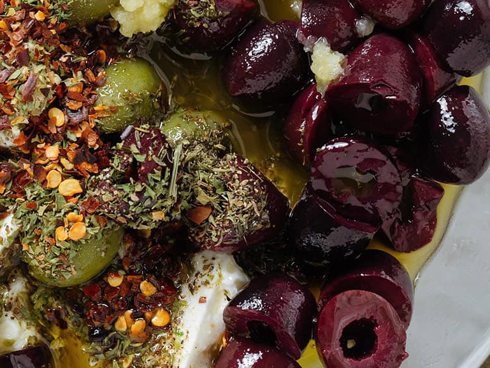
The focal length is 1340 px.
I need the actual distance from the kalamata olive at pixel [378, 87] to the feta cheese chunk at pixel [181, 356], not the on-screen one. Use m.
0.074 meters
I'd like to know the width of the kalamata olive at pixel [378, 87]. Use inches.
0.7 inches
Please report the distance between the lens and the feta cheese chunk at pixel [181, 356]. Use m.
0.296 meters
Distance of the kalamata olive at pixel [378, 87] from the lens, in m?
0.279 meters
